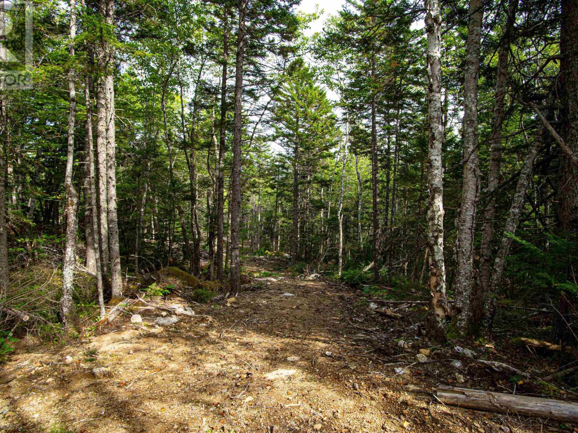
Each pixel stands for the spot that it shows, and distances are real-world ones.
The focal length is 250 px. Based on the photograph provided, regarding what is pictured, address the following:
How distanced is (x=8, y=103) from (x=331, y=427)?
9057mm

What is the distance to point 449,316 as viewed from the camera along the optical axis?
17.5 feet

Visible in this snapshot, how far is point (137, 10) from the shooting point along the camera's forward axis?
7406mm

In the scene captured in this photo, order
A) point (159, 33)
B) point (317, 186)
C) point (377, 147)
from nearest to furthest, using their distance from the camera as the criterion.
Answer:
point (159, 33) → point (377, 147) → point (317, 186)

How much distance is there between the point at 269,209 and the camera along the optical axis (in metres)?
43.8

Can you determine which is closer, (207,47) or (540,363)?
(540,363)

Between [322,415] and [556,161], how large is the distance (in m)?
6.72

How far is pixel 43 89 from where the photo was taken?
254 inches

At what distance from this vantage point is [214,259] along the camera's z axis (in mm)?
13527

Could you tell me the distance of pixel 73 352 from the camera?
4.76 m

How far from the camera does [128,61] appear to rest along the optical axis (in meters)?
9.14

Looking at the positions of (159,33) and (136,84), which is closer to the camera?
(159,33)

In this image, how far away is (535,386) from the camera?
3.43 m

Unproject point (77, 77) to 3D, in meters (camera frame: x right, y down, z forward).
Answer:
(-5.03, -3.30, 5.80)

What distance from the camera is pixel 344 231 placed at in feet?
79.9

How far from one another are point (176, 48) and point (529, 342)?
13.7m

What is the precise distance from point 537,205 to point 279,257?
23143mm

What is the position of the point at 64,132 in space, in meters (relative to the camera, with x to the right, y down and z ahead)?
(-9.77, -3.65, 10.59)

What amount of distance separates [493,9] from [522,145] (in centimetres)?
294

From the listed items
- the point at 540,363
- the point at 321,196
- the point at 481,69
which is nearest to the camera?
the point at 540,363

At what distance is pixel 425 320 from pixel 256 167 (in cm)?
2031

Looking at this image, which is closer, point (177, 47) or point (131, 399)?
point (131, 399)

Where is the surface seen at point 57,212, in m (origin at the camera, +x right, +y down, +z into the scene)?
(-12.26, -0.24, 12.91)
